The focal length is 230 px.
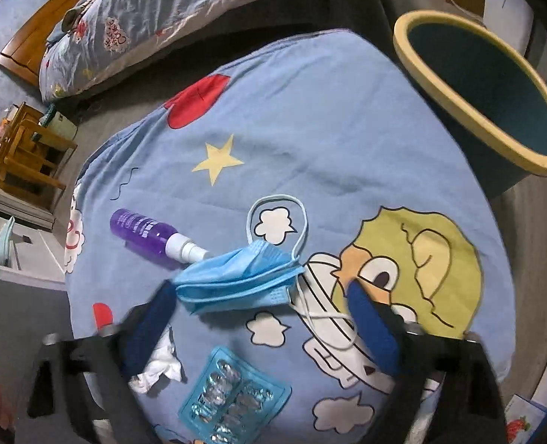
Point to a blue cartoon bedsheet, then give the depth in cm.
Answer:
(321, 120), 18.5 cm

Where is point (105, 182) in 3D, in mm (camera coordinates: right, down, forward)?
(-238, -56, 259)

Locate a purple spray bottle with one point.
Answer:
[145,233]

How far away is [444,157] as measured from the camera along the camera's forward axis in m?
0.142

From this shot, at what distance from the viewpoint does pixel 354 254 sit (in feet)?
0.496

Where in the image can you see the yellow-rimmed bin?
[489, 86]

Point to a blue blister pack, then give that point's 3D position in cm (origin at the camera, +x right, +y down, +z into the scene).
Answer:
(233, 390), at (-2.8, 12.7, 13.6)

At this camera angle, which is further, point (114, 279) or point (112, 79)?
point (112, 79)

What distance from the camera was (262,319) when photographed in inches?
6.21

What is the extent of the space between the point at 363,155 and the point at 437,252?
9.3 cm

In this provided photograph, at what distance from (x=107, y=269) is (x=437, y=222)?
33.4 cm

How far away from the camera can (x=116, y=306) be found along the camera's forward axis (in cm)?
20.2

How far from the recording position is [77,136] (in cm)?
94.3

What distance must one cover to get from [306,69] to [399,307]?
23.7cm

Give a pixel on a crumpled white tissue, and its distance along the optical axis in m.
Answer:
(158, 368), 0.158 m

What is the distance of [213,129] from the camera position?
8.68 inches

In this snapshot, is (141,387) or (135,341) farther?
(141,387)

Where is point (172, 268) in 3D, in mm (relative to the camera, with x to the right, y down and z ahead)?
(-92, 43, 194)

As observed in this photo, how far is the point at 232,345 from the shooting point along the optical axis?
0.158m

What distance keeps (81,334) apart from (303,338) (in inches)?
12.12

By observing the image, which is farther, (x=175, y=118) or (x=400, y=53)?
(x=175, y=118)

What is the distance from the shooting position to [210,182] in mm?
205

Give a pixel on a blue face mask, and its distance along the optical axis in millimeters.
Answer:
(242, 278), 138 millimeters
